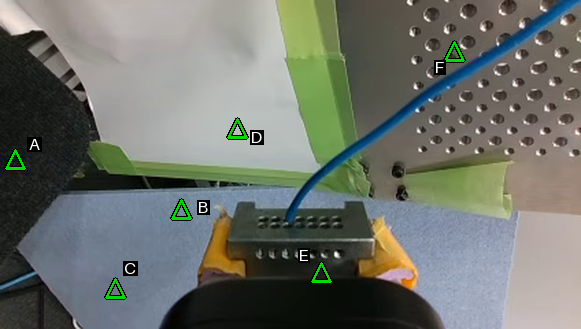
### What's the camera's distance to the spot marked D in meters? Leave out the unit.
0.379

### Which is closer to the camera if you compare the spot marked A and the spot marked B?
spot marked A

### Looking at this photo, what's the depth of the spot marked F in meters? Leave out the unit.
0.258

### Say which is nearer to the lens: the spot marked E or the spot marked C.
spot marked E

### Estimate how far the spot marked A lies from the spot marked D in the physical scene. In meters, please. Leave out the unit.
0.216

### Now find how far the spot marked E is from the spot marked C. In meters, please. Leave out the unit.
0.575

